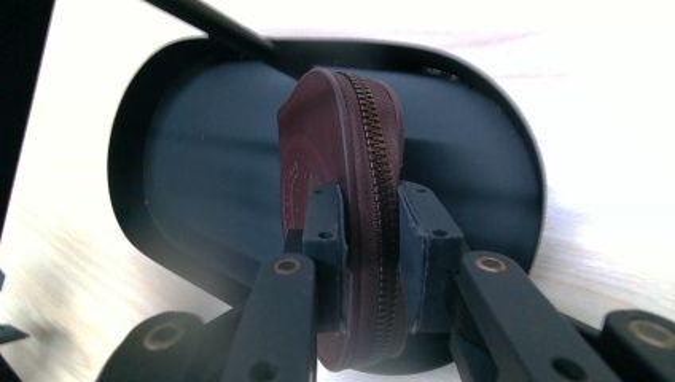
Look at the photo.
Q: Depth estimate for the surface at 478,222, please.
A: Around 16.1 cm.
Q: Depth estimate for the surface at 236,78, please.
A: Around 24.5 cm.
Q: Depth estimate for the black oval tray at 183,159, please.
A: Around 26.6 cm.
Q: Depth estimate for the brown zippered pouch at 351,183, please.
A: Around 9.5 cm.
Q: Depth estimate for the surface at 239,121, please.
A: Around 24.0 cm.
